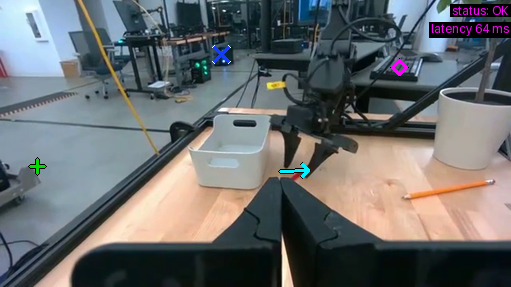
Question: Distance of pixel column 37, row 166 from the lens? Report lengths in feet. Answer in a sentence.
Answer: Its depth is about 7.6 feet.

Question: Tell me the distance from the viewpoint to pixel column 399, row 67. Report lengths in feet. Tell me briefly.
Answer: Maybe 3.3 feet.

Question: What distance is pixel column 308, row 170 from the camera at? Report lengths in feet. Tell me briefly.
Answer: Looks like 1.7 feet.

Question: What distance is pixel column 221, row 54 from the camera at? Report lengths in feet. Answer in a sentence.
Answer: Pixel column 221, row 54 sits about 18.0 feet away.

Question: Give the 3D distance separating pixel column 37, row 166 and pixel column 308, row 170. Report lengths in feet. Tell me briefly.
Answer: About 9.1 feet apart.

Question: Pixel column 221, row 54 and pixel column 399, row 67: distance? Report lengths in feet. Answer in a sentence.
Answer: My estimate is 16.2 feet.

